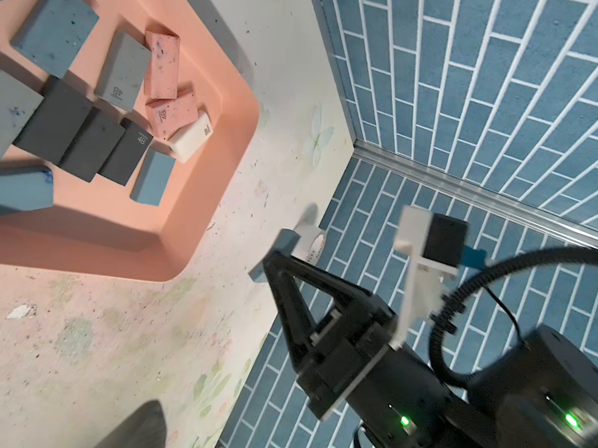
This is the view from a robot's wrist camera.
the salmon-pink storage box @ x=102, y=234 depth from viewpoint	28.2 centimeters
left/right shift for the salmon-pink storage box @ x=102, y=234	19.0 centimeters left
